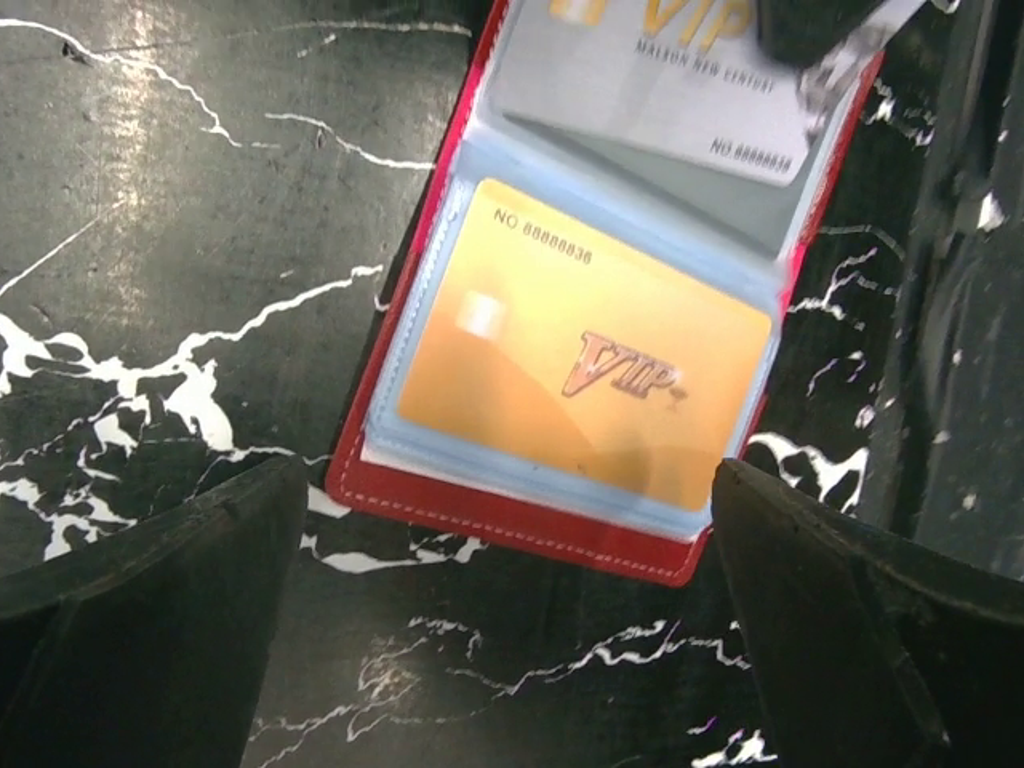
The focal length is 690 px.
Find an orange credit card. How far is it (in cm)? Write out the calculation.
Position in the image: (586, 360)
Opposite edges: (551, 466), (630, 248)
Span in the image = √((630 - 551)² + (466 - 248)²) = 232 px
Real span ≈ 5.5 cm
Distance from the camera = focal length · real span / span in the image = 690 · 5.5 / 232 = 16.4 cm
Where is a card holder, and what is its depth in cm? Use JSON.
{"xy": [559, 396], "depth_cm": 16.0}
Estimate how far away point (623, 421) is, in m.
0.167
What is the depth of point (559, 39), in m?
0.149
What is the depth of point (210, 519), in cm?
10.5
